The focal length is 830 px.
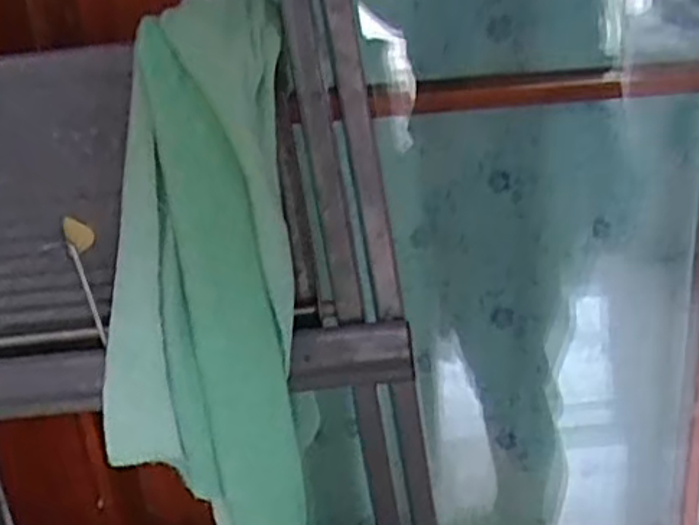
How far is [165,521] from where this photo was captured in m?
0.775

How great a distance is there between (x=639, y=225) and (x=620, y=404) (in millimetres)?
210

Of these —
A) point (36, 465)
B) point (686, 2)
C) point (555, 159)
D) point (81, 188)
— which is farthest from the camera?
point (686, 2)

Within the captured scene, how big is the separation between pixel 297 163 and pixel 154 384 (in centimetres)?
16.4

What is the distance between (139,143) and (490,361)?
0.537 m

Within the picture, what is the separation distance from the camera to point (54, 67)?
499mm

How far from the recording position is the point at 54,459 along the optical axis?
2.260 ft

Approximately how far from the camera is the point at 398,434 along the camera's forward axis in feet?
1.844

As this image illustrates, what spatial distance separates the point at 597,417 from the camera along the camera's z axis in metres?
0.923

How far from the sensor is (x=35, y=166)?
52.7 centimetres

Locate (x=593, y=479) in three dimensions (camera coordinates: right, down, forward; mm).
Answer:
(279, 248, 942)

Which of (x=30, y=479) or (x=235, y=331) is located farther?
(x=30, y=479)

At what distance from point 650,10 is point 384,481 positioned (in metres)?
2.217

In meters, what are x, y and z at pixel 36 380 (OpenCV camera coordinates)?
(-0.200, 0.075, 0.539)

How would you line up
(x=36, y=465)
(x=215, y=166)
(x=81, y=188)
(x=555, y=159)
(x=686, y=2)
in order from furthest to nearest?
(x=686, y=2), (x=555, y=159), (x=36, y=465), (x=81, y=188), (x=215, y=166)

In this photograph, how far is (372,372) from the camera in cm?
52.4

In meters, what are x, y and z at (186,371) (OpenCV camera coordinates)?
(-0.100, 0.067, 0.516)

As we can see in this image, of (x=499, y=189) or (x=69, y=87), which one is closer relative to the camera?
(x=69, y=87)

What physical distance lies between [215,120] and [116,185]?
0.092 m

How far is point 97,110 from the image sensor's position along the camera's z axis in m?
0.513

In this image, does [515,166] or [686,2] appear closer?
[515,166]

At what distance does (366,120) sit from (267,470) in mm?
231

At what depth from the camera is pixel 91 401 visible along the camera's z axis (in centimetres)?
53.6
